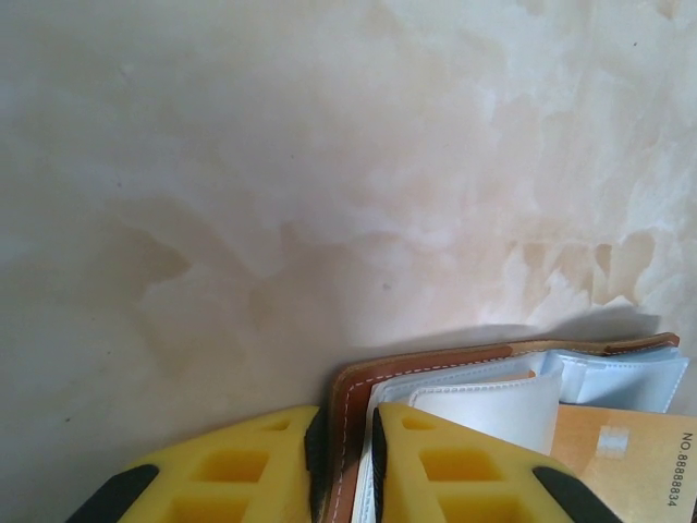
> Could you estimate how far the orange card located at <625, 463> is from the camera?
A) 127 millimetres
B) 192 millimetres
A
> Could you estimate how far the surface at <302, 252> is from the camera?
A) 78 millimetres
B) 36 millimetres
A
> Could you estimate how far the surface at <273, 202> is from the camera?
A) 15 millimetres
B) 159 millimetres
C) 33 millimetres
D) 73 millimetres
D
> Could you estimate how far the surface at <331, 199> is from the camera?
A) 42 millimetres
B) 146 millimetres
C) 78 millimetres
C
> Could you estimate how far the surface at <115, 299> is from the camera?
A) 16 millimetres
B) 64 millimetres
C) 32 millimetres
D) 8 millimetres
B
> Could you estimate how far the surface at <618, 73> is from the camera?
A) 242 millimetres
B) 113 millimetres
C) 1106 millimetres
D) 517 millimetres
B
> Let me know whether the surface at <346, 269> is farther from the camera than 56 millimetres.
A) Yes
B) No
A
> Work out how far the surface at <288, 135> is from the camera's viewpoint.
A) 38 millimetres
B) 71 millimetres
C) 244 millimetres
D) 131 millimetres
B
